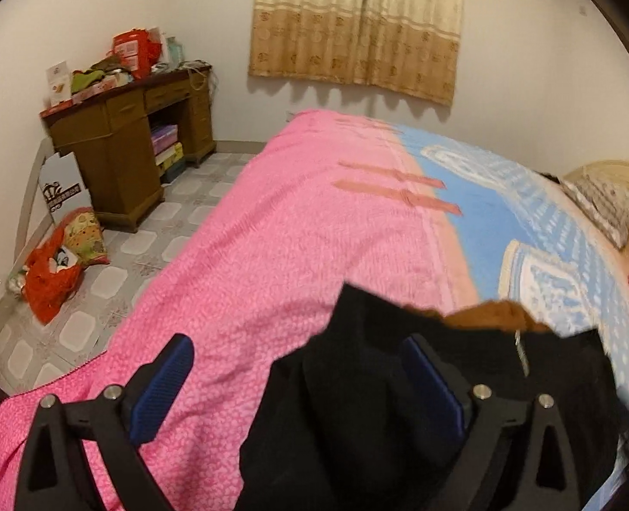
(1) Roughly how far is the pink blanket at x=282, y=250 from the wooden desk at x=130, y=141 in the actual scene (mm)?
Solution: About 1152 millimetres
(2) How far does the camera sit from the pink blanket at x=282, y=250 (mm)?
Solution: About 293 millimetres
(3) How far away from the viewer does the wooden desk at x=130, y=141 sit (mm)?
Solution: About 920 millimetres
(4) Give the depth of pixel x=98, y=210 relative to the camera. Measure in mm.
Solution: About 1034 millimetres
(5) the depth at pixel x=91, y=246 (mm)?
Solution: About 888 millimetres
(6) Tell me how far into the scene pixel x=450, y=226 sits, measured from the camera. Measure in mm.
Solution: About 378 millimetres
(7) Tell me how far into the scene pixel x=410, y=201 sits, measured from the camera. Measure in mm.
Solution: About 418 millimetres
